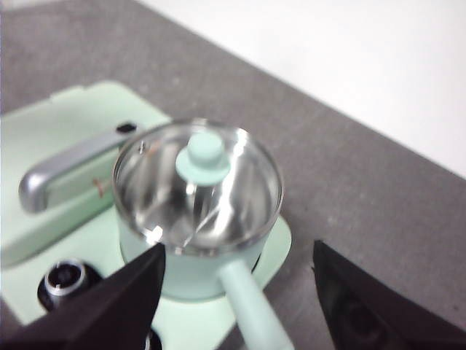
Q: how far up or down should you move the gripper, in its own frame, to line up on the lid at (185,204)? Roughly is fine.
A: 0.08 meters down
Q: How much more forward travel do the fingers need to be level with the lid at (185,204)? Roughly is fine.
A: 0.21 meters
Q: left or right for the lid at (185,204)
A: Left
